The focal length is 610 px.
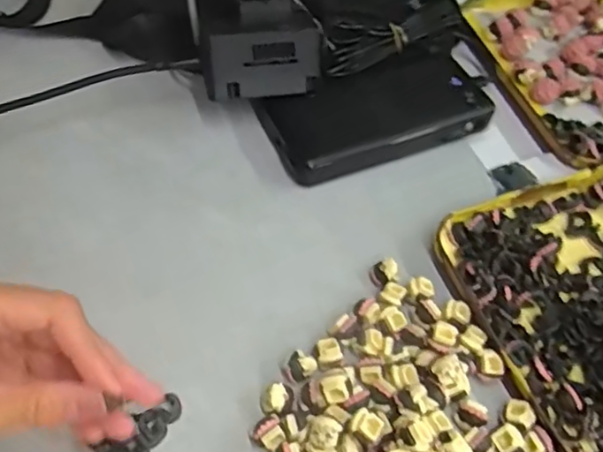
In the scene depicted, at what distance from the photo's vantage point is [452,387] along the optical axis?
0.318 m

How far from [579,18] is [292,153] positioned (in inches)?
12.44

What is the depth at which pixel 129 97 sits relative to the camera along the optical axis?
1.452 feet

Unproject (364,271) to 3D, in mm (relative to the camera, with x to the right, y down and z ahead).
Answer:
(39, 28, 371)

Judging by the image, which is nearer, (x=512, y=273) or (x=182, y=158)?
(x=512, y=273)

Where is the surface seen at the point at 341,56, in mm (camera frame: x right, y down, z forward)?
(29, -124, 445)

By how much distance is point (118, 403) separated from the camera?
0.250 metres

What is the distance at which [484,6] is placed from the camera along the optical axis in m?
0.536

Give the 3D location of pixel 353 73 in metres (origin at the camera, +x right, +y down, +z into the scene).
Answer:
(0.038, -0.112, 0.447)

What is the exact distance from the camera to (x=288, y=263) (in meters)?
0.376

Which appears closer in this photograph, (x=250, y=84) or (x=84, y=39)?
(x=250, y=84)

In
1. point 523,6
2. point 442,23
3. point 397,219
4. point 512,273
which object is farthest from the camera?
point 523,6

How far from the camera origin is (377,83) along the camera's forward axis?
44.3 centimetres

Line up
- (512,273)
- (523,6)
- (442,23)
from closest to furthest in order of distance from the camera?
(512,273), (442,23), (523,6)

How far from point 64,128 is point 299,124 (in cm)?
16.6

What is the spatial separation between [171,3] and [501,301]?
1.034ft

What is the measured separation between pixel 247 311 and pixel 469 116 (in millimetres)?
215

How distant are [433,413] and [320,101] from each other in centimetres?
22.3

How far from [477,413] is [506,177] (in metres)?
0.191

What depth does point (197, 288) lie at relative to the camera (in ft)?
1.199

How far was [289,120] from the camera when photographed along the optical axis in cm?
41.7

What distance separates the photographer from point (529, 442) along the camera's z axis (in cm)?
30.9

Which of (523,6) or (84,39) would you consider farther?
(523,6)
